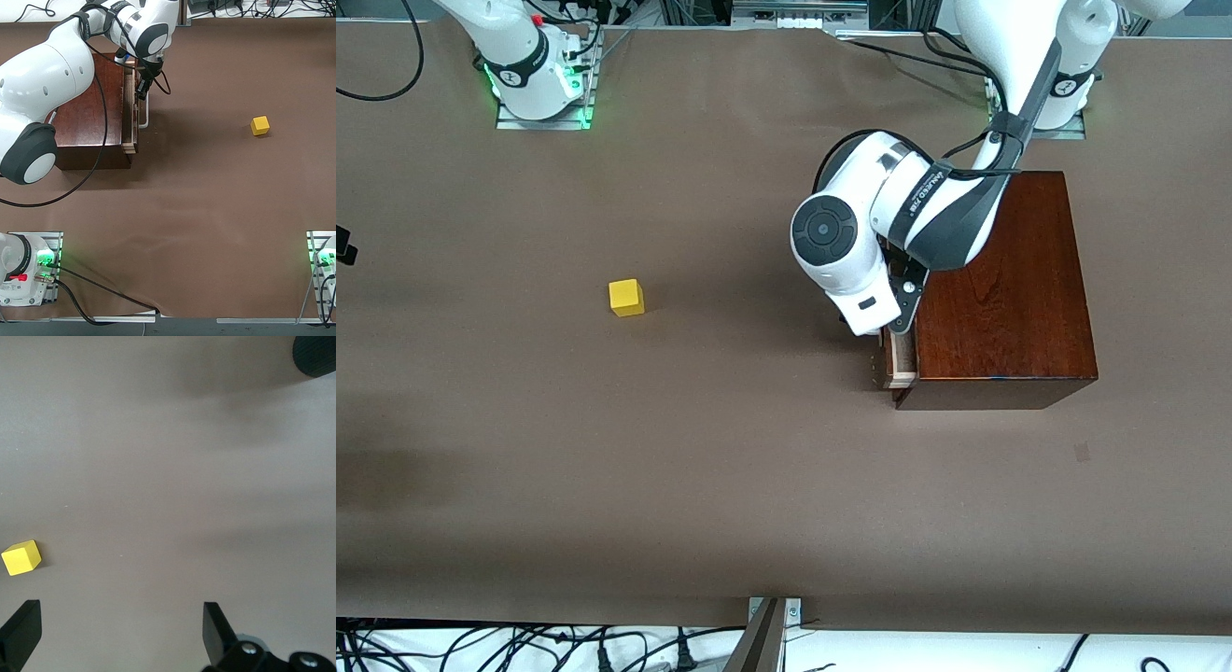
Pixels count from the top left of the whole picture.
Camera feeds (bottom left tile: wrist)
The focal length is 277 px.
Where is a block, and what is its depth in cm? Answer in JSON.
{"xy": [22, 556], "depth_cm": 52.0}
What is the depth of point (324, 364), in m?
0.432
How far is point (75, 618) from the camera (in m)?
0.609
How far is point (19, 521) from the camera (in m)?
0.563
